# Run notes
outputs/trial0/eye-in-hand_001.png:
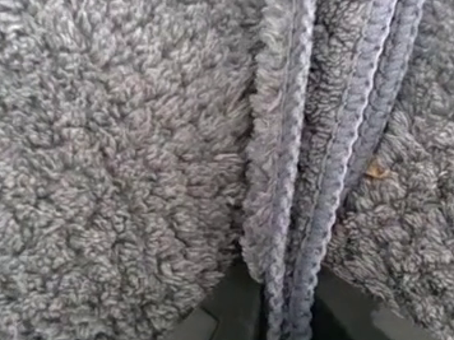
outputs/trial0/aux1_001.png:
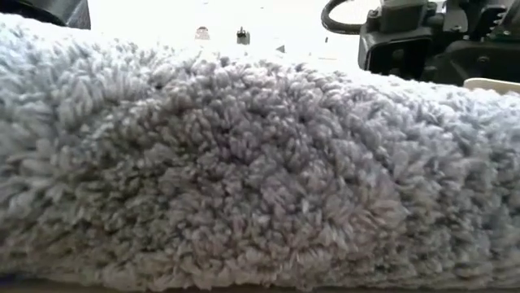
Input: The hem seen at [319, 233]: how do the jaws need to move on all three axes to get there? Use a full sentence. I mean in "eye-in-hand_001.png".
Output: In the end effector's own frame, reaching the hem seen at [319, 233] takes a move of 6 mm to the right, 21 mm up and 18 mm back.
